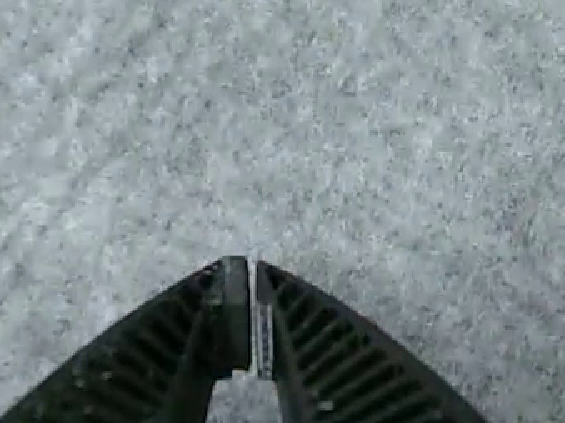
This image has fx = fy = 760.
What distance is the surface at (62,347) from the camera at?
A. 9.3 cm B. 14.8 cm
B
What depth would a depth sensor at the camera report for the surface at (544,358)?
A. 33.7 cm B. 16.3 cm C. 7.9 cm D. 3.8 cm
B
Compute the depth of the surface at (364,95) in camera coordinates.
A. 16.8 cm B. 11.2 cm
A
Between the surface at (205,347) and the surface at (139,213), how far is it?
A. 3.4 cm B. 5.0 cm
B
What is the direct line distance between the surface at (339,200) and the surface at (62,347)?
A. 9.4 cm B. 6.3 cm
B
